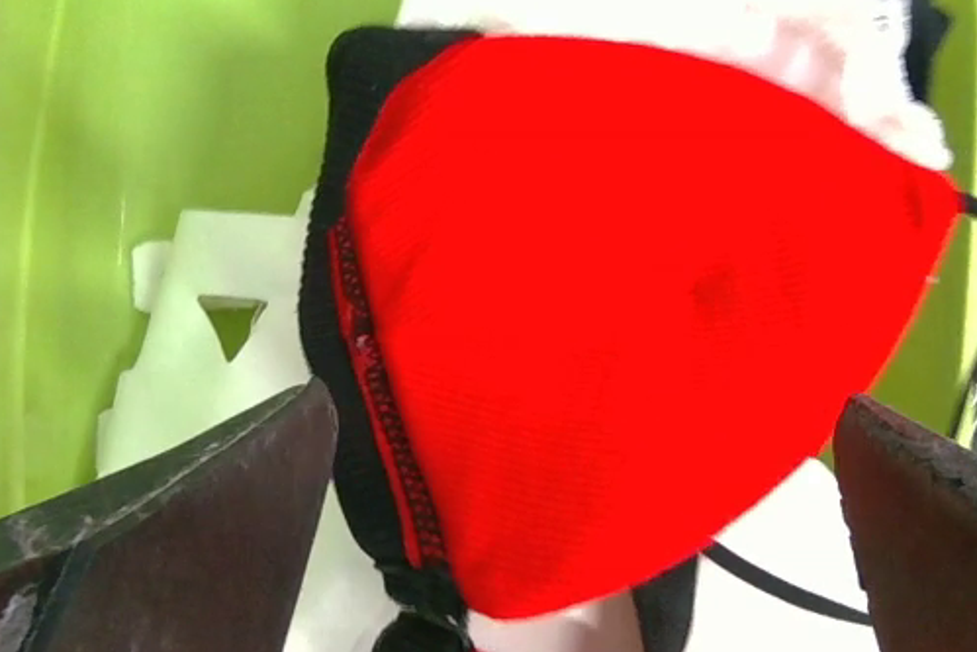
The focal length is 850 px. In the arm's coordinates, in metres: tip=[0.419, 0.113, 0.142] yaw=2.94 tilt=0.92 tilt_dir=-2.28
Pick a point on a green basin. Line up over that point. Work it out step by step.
Green basin: pixel (69, 120)
Where the gripper would land: (539, 395)
Offset right in the image ≈ -0.073 m
Offset up in the image ≈ 0.057 m
Image right, in the arm's axes = (cos(yaw), sin(yaw)) = (cos(2.94), sin(2.94)) = (-0.980, 0.200)
Image up, in the arm's axes = (-sin(yaw), cos(yaw)) = (-0.200, -0.980)
Move = offset right × image right + offset up × image up = -0.073 × (-0.980, 0.200) + 0.057 × (-0.200, -0.980) = (0.060, -0.070) m
New position = tip + move = (0.419, 0.113) + (0.060, -0.070) = (0.479, 0.043) m
Distance to move = √(0.060² + (-0.070)²) = 0.092 m
Lined up to begin with (within 0.02 m)? 0.092 ≥ 0.02, so no
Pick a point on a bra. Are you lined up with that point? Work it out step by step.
Bra: pixel (637, 296)
Where the gripper would land: (539, 395)
Offset right in the image ≈ 0.022 m
Offset up in the image ≈ 0.018 m
Image right, in the arm's axes = (cos(yaw), sin(yaw)) = (cos(2.94), sin(2.94)) = (-0.980, 0.200)
Image up, in the arm's axes = (-sin(yaw), cos(yaw)) = (-0.200, -0.980)
Move = offset right × image right + offset up × image up = 0.022 × (-0.980, 0.200) + 0.018 × (-0.200, -0.980) = (-0.025, -0.013) m
New position = tip + move = (0.419, 0.113) + (-0.025, -0.013) = (0.394, 0.100) m
Distance to move = √((-0.025)² + (-0.013)²) = 0.028 m
Lined up (within 0.02 m)? 0.028 ≥ 0.02, so no
